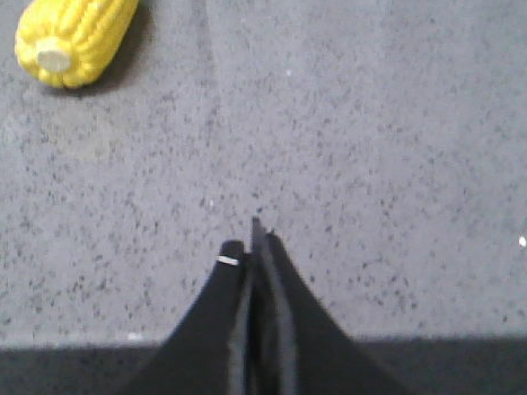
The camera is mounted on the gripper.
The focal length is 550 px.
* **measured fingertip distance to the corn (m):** 0.208
